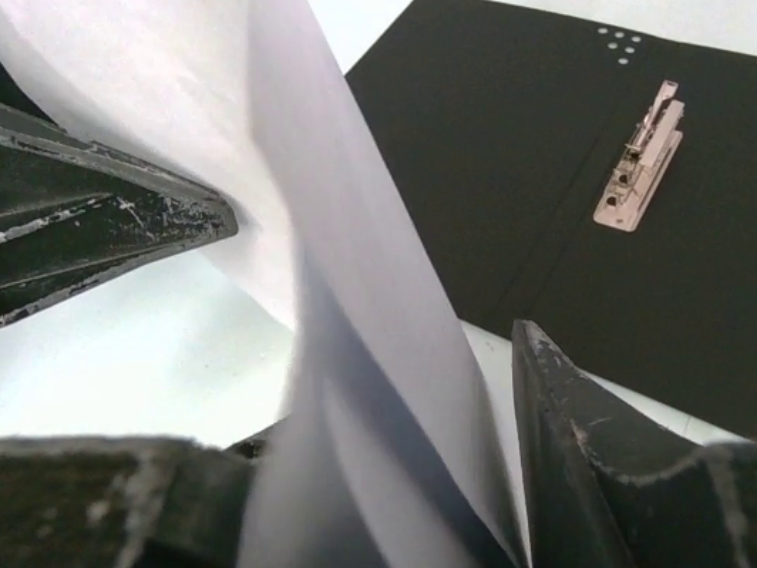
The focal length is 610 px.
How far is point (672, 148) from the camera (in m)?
0.44
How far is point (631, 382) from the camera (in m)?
0.35
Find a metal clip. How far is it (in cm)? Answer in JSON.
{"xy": [650, 148], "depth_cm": 41.6}
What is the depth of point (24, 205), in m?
0.16
